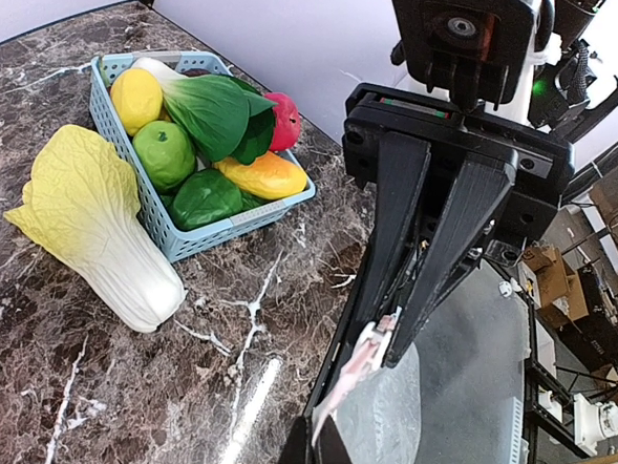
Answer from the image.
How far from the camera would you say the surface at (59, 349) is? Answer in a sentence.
Looking through the camera, the surface at (59, 349) is about 27.5 cm away.
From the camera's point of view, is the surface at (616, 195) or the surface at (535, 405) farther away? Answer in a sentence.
Seen from the camera, of the surface at (535, 405) and the surface at (616, 195) the further one is the surface at (616, 195).
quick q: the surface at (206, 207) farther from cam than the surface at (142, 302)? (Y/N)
Y
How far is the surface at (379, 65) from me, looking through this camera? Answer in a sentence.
Seen from the camera, the surface at (379, 65) lies at a depth of 65.2 cm.
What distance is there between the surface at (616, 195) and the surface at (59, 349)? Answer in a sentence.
The surface at (59, 349) lies at a distance from the surface at (616, 195) of about 419.8 cm.
